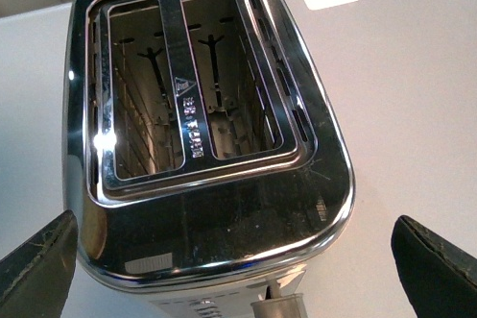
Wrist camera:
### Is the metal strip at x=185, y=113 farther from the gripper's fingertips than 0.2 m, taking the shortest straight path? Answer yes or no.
no

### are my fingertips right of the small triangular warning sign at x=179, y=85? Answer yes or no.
yes

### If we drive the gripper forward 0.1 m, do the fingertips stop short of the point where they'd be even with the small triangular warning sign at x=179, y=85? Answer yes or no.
yes

